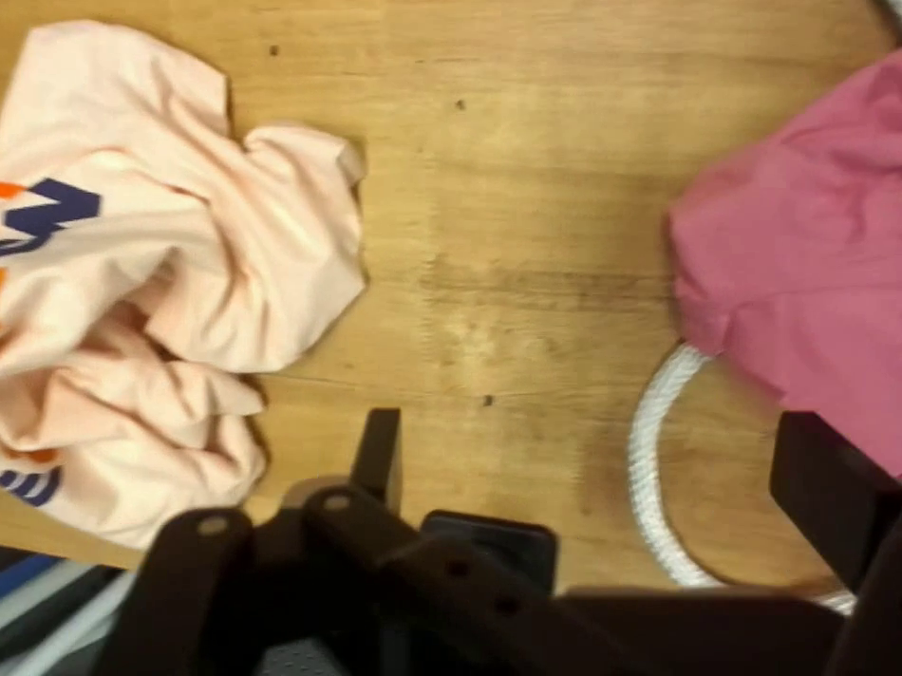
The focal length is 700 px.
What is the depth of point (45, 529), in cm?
46.8
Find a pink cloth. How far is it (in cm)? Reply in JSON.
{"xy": [137, 273], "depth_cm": 30.9}
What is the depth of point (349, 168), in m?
0.34
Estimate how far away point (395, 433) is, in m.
0.14
